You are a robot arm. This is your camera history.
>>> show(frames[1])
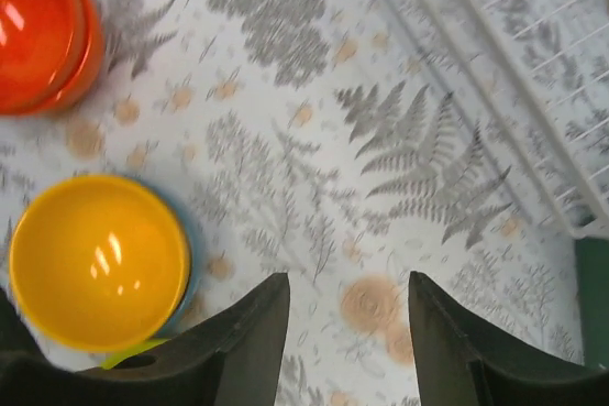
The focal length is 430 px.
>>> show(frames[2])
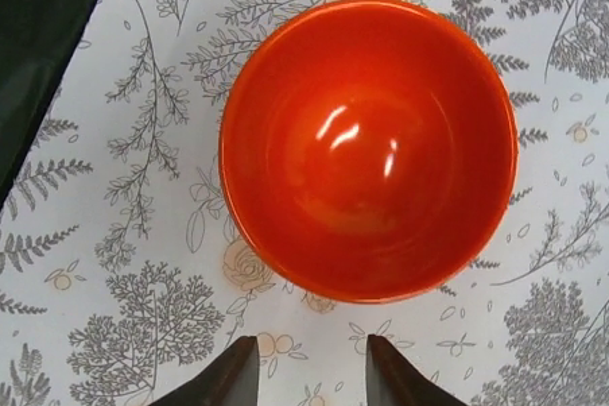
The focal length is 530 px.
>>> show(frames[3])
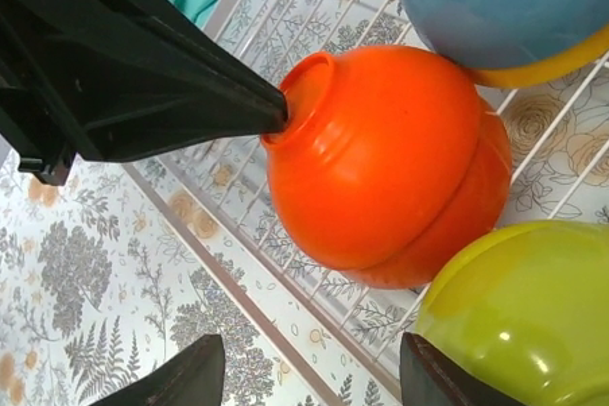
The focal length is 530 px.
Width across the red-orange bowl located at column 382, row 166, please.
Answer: 10.8 centimetres
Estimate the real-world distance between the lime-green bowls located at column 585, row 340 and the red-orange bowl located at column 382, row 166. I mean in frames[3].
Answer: 10.4 centimetres
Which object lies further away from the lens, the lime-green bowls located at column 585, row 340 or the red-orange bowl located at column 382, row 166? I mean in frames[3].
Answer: The red-orange bowl
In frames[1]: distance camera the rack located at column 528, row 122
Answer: 32.8 centimetres
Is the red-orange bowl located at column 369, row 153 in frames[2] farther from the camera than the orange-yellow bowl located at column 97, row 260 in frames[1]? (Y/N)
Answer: N
